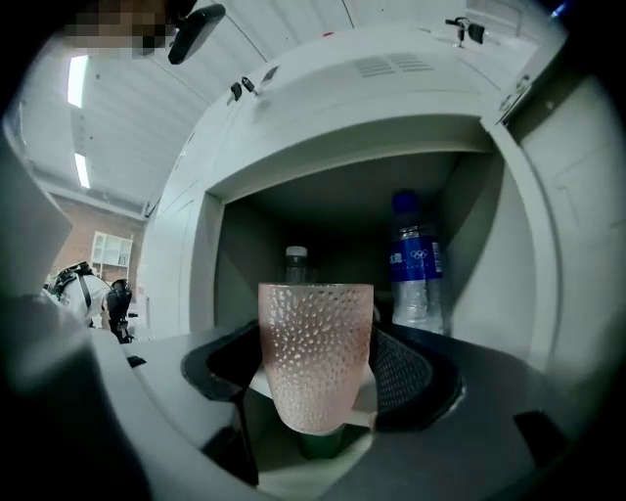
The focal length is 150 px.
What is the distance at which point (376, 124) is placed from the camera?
70 millimetres

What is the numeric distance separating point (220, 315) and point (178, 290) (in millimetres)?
56

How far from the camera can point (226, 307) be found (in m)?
0.155

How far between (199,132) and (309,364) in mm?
490

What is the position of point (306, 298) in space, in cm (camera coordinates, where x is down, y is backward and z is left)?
(2.3, -6.6, 0.3)

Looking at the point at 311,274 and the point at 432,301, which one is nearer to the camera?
the point at 432,301

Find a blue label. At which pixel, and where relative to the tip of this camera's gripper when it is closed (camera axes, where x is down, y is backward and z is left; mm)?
(416, 263), offset (-38, -36, -119)

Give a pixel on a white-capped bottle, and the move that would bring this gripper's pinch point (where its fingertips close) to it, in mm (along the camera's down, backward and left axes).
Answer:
[295,265], offset (-26, -143, 24)

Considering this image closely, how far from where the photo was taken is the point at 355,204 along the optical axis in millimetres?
202

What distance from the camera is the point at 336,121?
7.8cm

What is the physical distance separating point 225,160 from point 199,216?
6.5cm

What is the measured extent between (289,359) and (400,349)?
0.057m

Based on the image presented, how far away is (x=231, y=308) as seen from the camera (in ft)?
0.526

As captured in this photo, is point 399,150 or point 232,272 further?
point 232,272

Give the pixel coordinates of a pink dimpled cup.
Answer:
[315, 353]

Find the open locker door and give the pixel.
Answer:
(577, 226)

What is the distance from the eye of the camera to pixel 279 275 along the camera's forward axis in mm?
247

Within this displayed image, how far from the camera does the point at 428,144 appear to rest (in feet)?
0.231

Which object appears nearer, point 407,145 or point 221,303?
point 407,145

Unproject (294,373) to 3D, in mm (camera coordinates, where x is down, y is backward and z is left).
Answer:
(71, -70, 11)

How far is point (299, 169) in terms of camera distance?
108mm
